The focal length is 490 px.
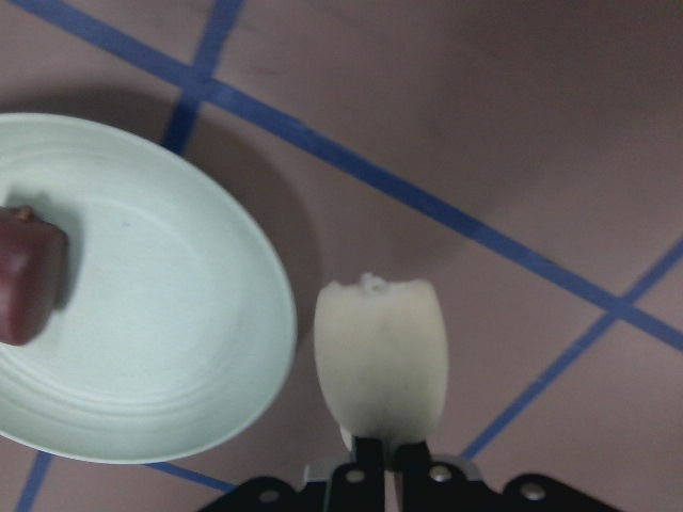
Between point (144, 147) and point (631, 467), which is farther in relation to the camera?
point (631, 467)

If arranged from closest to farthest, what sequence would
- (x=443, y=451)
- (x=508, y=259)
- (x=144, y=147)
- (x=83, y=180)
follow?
(x=144, y=147), (x=83, y=180), (x=508, y=259), (x=443, y=451)

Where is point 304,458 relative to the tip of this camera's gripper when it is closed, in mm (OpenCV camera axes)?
(-40, 81, 177)

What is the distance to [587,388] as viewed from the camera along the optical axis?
318mm

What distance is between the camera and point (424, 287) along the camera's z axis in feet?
0.46

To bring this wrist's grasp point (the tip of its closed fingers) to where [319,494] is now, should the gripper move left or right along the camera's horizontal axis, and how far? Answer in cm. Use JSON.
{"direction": "left", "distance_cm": 1.8}

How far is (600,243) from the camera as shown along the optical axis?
269 millimetres

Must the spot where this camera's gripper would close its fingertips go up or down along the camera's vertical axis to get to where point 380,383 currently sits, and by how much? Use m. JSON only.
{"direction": "up", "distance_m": 0.026}

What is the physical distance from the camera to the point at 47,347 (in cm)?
28.3

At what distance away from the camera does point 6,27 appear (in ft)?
0.69

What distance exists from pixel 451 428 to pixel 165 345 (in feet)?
0.63

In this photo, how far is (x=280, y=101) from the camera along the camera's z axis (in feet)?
0.75

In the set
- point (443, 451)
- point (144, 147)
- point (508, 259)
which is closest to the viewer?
point (144, 147)

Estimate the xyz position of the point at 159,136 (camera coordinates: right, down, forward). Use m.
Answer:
(-0.088, -0.056, 0.234)

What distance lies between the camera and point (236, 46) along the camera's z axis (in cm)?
21.7

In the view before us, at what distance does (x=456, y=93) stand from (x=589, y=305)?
0.15m

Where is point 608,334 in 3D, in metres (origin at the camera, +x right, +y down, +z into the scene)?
(0.159, 0.048, 0.298)

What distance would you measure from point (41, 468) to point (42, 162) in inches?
8.80

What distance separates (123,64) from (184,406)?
19.4 centimetres

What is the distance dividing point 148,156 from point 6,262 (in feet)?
0.27

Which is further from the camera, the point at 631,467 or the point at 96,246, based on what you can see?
the point at 631,467

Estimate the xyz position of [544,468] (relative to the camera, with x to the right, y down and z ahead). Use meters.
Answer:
(0.141, 0.152, 0.351)

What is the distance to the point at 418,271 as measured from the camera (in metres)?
0.27

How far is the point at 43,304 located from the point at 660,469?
41.8 cm

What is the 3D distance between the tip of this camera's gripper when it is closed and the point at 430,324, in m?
0.05

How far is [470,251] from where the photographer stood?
26.8 centimetres

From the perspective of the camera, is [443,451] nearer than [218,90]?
No
